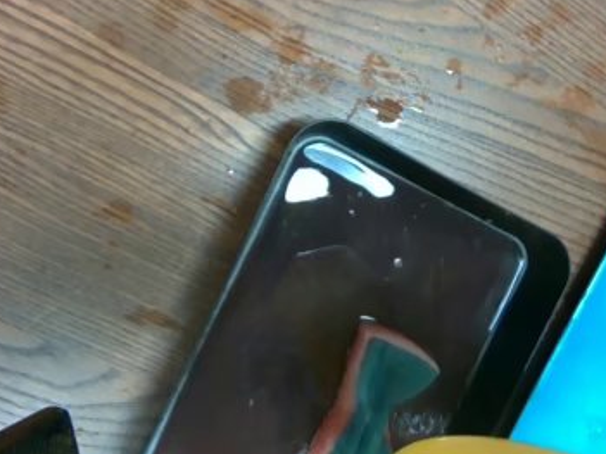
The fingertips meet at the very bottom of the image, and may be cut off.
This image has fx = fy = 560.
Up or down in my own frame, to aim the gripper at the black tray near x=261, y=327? down
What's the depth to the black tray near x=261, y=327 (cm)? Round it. 33 centimetres
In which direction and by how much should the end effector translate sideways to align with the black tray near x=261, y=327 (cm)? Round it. left: 5 centimetres
